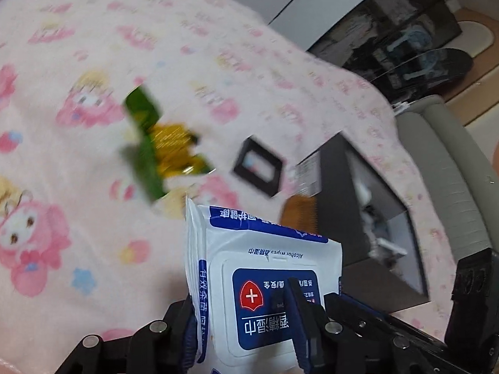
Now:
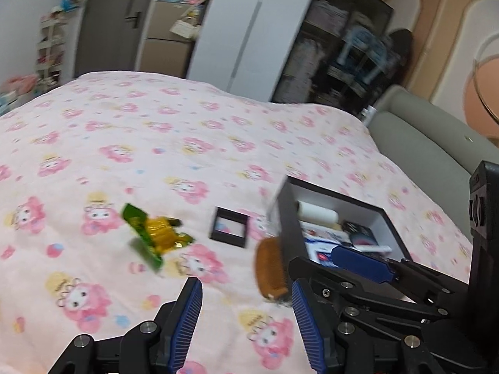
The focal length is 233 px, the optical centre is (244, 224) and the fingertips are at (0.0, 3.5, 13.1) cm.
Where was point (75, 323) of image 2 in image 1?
[8, 273]
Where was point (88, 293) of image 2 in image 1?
[37, 221]
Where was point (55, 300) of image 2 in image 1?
out of view
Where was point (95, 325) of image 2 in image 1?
[39, 282]
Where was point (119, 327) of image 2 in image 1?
[78, 292]
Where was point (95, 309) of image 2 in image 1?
[44, 252]
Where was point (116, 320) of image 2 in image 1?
[74, 279]
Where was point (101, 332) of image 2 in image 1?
[48, 297]
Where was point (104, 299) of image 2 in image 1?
[60, 235]
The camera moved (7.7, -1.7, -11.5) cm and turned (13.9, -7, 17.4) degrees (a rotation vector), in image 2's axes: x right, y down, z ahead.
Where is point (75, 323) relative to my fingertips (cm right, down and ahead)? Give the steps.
Same point in image 1: (8, 273)
Lens distortion: large, but it mostly cancels out here
With the camera's turn undone = (8, 273) rotated by (-13.9, 7, -17.4) degrees = (69, 394)
Disparity in y = 394 - 323 = 71 px
Pixels from centre = 394 - 224 = 170 px
Depth = (focal length * move down - pixels from centre * move ahead) / disparity = (233 * (-1.7) - 170 * (-11.5)) / 71 = (-396.1 - (-1955)) / 71 = 1558.9 / 71 = 22.0 cm
Right of the camera: about -21.8 cm
Down from the camera: about 12.8 cm
From the fingertips = (right, down, depth) - fingertips = (-21.8, 12.8, 22.0) - (0.0, 3.5, 13.1) = (-21.8, 9.3, 8.9) cm
Between the fingers? no
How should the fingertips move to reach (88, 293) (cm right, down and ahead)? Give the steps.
Same point in image 1: (37, 221)
Lens distortion: too large to triangulate
Depth: about 25.1 cm
Right of the camera: about -21.0 cm
Down from the camera: about 9.4 cm
From the fingertips = (right, down, depth) - fingertips = (-21.0, 9.4, 25.1) - (0.0, 3.5, 13.1) = (-21.0, 5.9, 12.0) cm
Between the fingers? no
